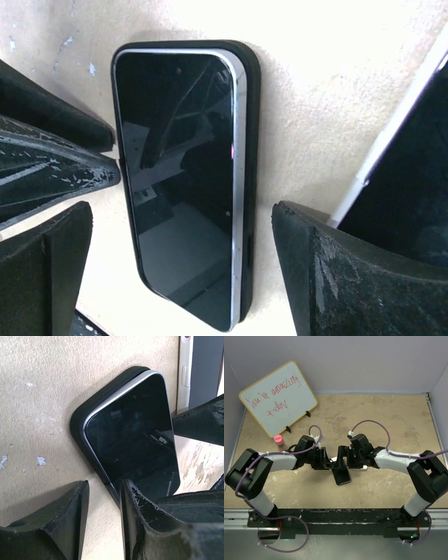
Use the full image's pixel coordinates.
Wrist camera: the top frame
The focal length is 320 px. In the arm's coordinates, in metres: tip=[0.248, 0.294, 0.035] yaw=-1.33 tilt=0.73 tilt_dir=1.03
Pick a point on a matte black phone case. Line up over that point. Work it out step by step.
Matte black phone case: pixel (250, 140)
Going straight down, the gripper lands at: (190, 201)
Error right in the picture ≈ 0.024 m
Error up in the picture ≈ 0.032 m
Picture right, in the arm's axes = (cos(yaw), sin(yaw)) = (cos(-1.33), sin(-1.33)) = (0.238, -0.971)
Picture up, in the arm's axes = (-sin(yaw), cos(yaw)) = (0.971, 0.238)
Move = error right · picture right + error up · picture up = 0.024 · (0.238, -0.971) + 0.032 · (0.971, 0.238) = (0.037, -0.016) m
Goal = tip + move = (0.248, 0.294) + (0.037, -0.016) = (0.285, 0.278) m
Length of the move = √(0.037² + (-0.016)²) = 0.040 m
Lined up to begin with (within 0.02 m)? 0.040 ≥ 0.02, so no
